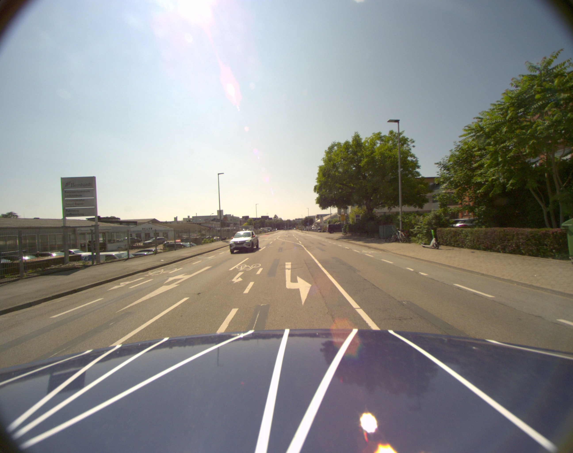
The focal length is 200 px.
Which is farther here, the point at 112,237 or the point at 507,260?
the point at 112,237

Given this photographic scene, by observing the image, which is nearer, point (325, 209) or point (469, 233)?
point (469, 233)

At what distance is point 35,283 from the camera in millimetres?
6956

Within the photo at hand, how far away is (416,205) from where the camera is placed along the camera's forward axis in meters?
20.1

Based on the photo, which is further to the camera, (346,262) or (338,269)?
(346,262)

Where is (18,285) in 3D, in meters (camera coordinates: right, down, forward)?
(-8.99, 1.90, 6.72)

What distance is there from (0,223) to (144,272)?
1383 inches

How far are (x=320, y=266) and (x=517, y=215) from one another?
384 inches

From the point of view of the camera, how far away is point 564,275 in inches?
224

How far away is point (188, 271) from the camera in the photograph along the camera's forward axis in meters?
8.79

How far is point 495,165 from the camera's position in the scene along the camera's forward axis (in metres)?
8.32

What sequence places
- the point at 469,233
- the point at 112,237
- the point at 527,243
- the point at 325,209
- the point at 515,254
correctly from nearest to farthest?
the point at 527,243, the point at 515,254, the point at 469,233, the point at 112,237, the point at 325,209

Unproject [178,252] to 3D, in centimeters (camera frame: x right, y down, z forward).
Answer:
(-840, 182, 1548)

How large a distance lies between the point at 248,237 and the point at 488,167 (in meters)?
13.2

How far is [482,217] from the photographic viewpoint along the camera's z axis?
379 inches

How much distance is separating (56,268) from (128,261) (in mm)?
2777

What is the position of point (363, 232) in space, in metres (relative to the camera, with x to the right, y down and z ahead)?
(8.69, 0.46, 23.05)

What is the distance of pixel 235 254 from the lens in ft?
45.9

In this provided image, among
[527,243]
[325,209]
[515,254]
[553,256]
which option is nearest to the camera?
[553,256]

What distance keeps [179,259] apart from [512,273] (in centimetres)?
1489

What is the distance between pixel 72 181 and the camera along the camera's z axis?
33.5 feet

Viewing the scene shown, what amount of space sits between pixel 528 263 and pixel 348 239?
15966 millimetres

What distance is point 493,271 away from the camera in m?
6.68
